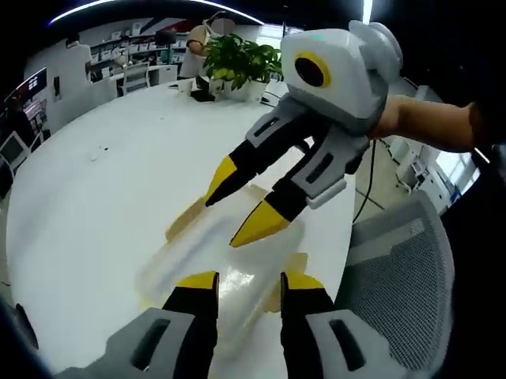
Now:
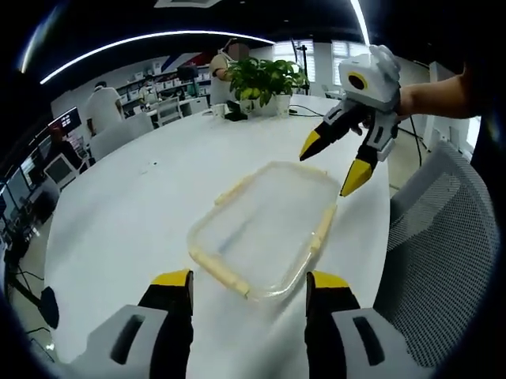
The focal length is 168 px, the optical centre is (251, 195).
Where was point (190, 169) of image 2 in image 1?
[142, 163]
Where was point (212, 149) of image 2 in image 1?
[169, 137]
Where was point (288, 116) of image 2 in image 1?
[258, 104]
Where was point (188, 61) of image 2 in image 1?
[170, 26]
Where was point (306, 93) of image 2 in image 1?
[281, 79]
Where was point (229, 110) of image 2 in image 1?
[197, 87]
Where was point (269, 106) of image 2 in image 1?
[240, 91]
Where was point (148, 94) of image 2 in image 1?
[120, 56]
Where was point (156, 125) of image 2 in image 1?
[120, 92]
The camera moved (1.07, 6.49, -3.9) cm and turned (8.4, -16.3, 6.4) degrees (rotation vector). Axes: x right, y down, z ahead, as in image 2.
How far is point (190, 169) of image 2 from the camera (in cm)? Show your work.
Match in image 1: (142, 163)
Lens distortion: too large to triangulate
Depth ≈ 38.8 cm
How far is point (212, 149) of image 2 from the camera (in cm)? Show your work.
Match in image 1: (169, 137)
Lens distortion: too large to triangulate
Depth ≈ 47.0 cm
